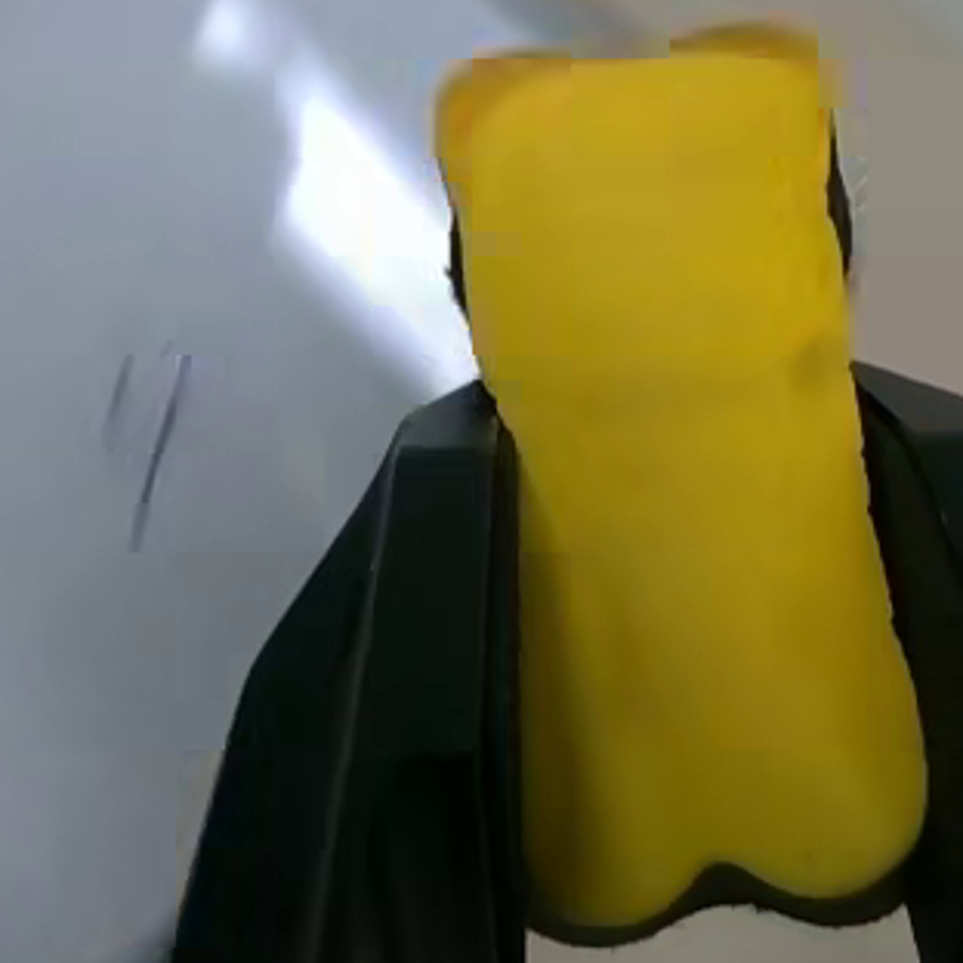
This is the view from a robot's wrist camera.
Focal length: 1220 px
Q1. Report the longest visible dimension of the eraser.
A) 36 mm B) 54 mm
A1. B

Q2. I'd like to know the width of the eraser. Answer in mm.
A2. 23 mm

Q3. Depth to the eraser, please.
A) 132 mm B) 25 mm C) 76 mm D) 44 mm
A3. C

